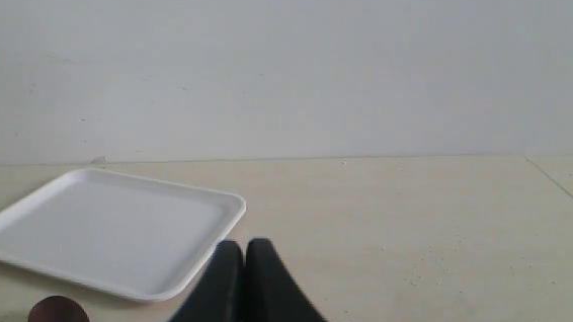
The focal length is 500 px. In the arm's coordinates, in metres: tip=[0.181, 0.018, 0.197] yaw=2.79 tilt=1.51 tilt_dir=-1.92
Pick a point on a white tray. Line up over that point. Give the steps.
White tray: pixel (129, 236)
Going straight down, the gripper lands: below the picture
Error right in the picture ≈ -0.132 m
Error up in the picture ≈ 0.352 m
Picture right, in the arm's axes = (cos(yaw), sin(yaw)) = (cos(2.79), sin(2.79)) = (-0.939, 0.344)
Picture up, in the arm's axes = (-sin(yaw), cos(yaw)) = (-0.344, -0.939)
Move = error right × picture right + error up × picture up = -0.132 × (-0.939, 0.344) + 0.352 × (-0.344, -0.939) = (0.003, -0.376) m
Target = tip + move = (0.181, 0.018) + (0.003, -0.376) = (0.184, -0.358) m
Length of the move = √(0.003² + (-0.376)²) = 0.376 m
Already lined up (within 0.02 m)? 0.376 ≥ 0.02, so no
